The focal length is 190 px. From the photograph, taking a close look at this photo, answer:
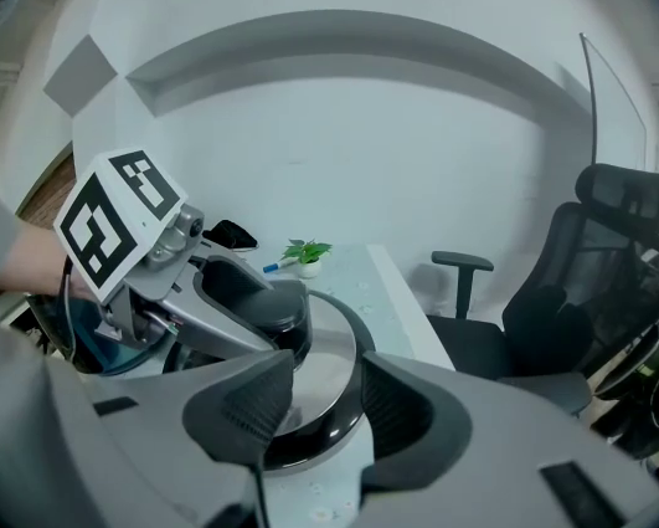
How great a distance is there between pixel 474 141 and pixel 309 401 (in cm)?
89.6

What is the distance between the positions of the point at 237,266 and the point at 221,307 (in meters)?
0.059

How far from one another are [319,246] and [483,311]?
1.067 m

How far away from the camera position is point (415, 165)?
1.899 ft

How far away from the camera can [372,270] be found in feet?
1.529

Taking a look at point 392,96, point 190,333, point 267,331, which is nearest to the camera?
point 190,333

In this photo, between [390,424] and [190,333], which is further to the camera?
[190,333]

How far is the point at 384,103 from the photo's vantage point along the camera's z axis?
490 mm

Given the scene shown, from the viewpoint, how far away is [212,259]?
15.9cm

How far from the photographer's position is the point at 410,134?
533 mm

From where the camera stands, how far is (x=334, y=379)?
0.474 feet

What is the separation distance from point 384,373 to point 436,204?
0.729 meters

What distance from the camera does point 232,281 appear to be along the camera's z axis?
181mm

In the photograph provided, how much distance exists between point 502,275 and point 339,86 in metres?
1.130

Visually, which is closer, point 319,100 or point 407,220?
point 319,100

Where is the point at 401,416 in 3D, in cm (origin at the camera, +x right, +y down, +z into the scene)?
(3.3, 7.1, 7.0)

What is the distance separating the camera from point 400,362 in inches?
3.45

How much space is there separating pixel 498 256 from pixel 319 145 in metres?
0.948

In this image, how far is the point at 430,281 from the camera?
79.0 centimetres

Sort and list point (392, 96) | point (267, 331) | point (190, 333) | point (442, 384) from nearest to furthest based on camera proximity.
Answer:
1. point (442, 384)
2. point (190, 333)
3. point (267, 331)
4. point (392, 96)

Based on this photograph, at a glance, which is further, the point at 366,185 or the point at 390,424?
the point at 366,185

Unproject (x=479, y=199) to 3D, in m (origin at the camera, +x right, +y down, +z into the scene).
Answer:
(0.614, -0.263, 0.622)

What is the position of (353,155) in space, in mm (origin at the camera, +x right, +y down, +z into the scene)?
(78, -359, 569)
